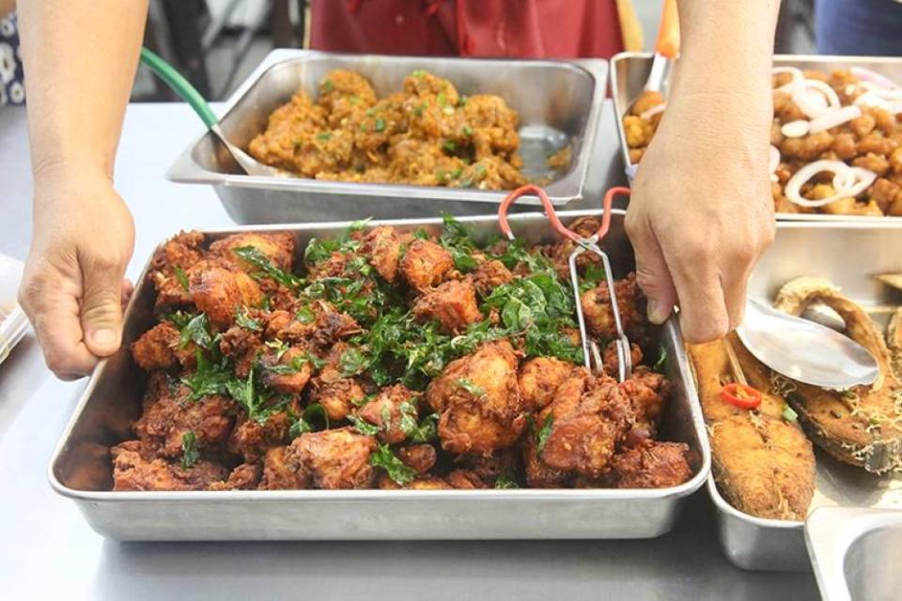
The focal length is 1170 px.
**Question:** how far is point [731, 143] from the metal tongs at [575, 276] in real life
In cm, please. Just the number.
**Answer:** 15.5

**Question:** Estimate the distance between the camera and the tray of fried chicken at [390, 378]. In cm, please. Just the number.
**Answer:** 81.0

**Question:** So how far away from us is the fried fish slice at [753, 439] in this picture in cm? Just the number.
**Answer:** 76.9

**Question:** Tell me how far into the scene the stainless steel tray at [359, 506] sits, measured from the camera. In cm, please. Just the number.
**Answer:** 72.5

